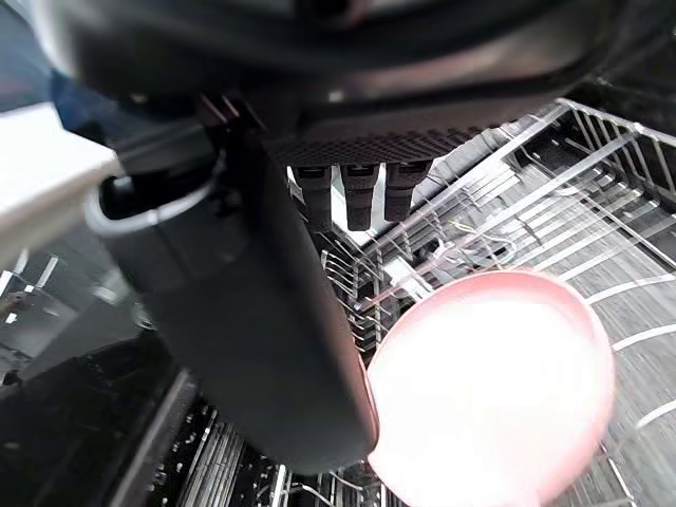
**If I'm looking through this camera, how far away is the surface at (450, 147) (inches)?**
Around 3.0 inches.

**If I'm looking through this camera, how far away is the surface at (502, 382) (inches)?**
Around 9.5 inches.

**If I'm looking through this camera, how far away is the surface at (231, 38) (inches)?**
Around 1.5 inches.

**If I'm looking through this camera, how far away is the surface at (534, 350) (inches)?**
Around 9.2 inches.

